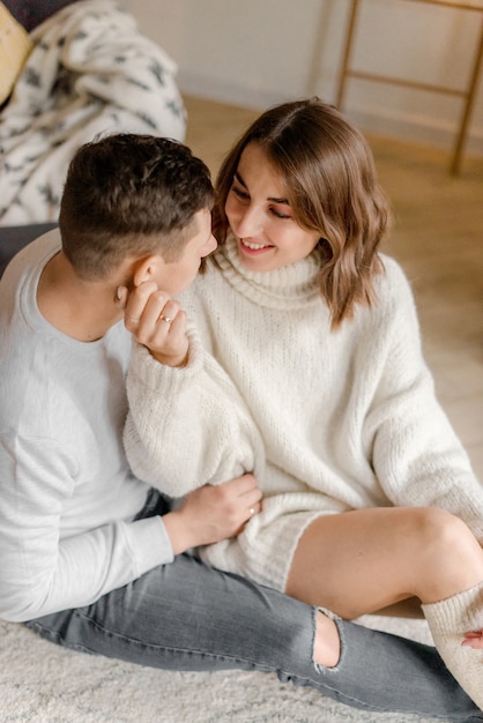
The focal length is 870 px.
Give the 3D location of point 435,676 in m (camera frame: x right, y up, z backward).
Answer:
(0.30, -0.48, -1.33)

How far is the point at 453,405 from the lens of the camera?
216 centimetres

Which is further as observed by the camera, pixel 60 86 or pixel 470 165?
pixel 470 165

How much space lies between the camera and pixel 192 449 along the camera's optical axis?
4.28 feet

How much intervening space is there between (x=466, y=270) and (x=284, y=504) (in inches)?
63.4

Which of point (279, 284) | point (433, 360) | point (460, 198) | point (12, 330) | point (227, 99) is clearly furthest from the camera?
point (227, 99)

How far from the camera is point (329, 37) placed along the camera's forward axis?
12.1 feet

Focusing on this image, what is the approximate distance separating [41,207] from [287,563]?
114cm

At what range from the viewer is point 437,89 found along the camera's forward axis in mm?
3551

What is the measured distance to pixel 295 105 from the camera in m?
1.25

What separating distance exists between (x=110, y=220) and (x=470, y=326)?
169cm

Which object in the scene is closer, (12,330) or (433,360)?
(12,330)

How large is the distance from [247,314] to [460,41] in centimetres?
264

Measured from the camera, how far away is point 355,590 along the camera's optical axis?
134 cm

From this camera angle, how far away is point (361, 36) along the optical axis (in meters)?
3.64

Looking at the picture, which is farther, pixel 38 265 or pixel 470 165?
pixel 470 165

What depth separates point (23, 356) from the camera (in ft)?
3.62

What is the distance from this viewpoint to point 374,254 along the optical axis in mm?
1365

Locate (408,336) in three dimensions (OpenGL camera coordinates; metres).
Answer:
(0.27, 0.04, -1.41)

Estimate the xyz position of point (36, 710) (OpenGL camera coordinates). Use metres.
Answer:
(-0.31, -0.53, -1.32)

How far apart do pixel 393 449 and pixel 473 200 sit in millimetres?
2191

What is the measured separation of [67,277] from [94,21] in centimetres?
152

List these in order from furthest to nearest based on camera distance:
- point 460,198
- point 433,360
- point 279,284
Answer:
1. point 460,198
2. point 433,360
3. point 279,284
